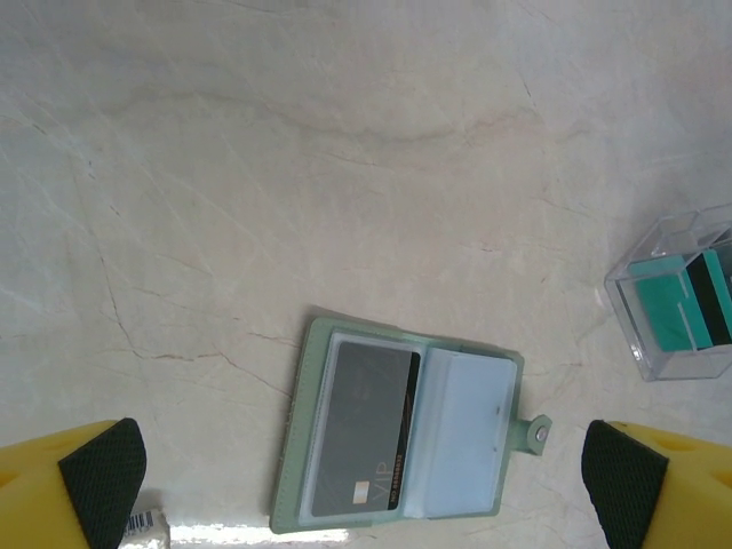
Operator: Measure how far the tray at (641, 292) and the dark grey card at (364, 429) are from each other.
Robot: About 26.4 centimeters.
